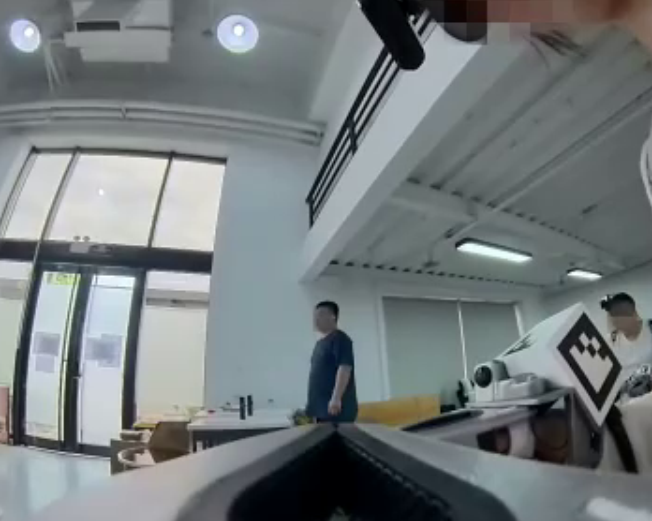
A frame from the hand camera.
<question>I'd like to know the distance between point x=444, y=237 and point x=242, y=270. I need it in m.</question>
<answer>It's about 2.50 meters.</answer>
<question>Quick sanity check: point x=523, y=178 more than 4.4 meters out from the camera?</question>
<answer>no</answer>
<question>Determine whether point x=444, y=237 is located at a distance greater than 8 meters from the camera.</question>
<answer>no</answer>
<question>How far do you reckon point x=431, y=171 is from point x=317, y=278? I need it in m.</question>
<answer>Roughly 2.15 meters in a straight line.</answer>
